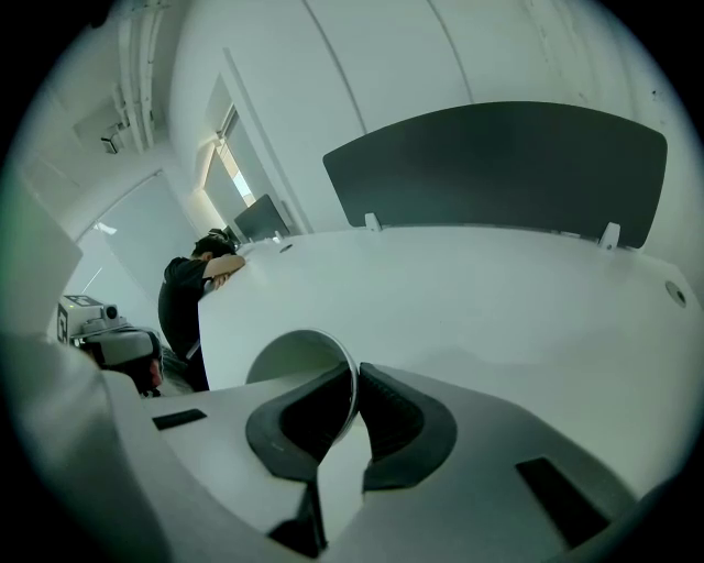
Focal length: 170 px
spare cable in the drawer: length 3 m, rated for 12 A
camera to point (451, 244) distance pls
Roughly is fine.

32 centimeters

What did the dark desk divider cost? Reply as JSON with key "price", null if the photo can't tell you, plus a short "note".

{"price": null, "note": "can't tell the price from the photo"}

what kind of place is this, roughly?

Indoor room with white walls

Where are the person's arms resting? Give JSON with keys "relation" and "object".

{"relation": "on", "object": "table"}

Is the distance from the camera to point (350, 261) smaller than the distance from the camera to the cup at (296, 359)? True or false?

False

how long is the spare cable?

3 m

